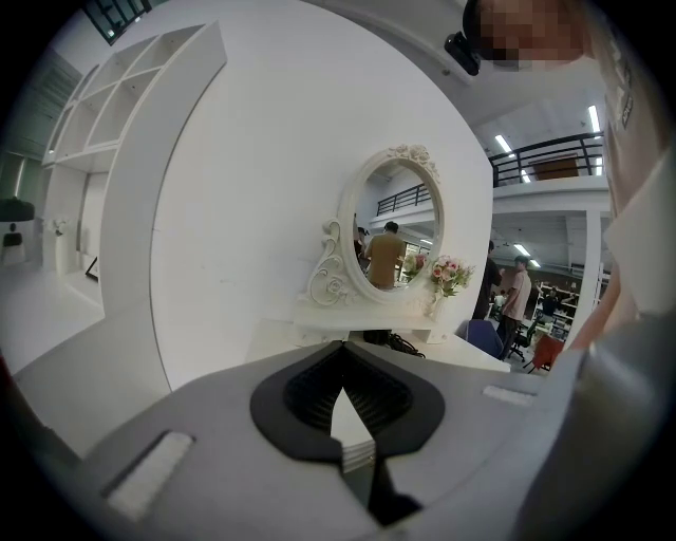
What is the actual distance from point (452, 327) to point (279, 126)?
141.6cm

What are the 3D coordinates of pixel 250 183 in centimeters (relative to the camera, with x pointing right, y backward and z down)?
(-31.0, -47.5, -28.9)

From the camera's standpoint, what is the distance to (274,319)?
572mm

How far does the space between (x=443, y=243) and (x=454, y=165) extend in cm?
49.6

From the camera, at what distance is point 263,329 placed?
514 millimetres

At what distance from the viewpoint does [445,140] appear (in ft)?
2.19

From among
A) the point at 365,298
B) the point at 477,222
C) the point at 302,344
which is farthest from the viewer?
the point at 477,222

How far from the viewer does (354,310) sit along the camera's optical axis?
61.1 cm

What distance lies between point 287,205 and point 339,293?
0.36 m

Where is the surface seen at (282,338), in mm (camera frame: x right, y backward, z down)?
(-190, -484, 240)

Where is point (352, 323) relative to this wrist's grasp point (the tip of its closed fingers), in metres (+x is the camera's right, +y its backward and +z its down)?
(0.032, -0.392, 0.135)

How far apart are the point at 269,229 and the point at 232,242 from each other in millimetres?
140

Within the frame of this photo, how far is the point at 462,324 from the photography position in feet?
3.07

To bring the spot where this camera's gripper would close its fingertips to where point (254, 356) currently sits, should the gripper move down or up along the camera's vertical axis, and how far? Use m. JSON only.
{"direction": "down", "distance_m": 0.190}

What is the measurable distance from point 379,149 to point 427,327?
0.76 meters

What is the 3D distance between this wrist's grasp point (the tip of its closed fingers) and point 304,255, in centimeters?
48.6

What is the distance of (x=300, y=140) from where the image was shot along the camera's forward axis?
0.49 meters

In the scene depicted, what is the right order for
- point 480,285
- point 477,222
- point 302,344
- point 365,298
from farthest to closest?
point 480,285 > point 477,222 > point 365,298 > point 302,344

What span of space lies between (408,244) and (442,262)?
0.18m

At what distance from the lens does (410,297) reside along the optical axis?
675 mm

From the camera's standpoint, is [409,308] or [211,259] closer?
[211,259]

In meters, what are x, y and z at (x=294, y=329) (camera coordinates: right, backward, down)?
(-0.139, -0.453, 0.190)

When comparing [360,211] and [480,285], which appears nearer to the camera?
[360,211]

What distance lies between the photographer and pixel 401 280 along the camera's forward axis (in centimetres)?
73.5

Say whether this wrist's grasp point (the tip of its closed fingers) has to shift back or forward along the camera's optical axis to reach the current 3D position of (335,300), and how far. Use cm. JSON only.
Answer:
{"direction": "forward", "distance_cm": 46.9}

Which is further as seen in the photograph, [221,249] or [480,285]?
[480,285]

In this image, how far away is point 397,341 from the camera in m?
0.52
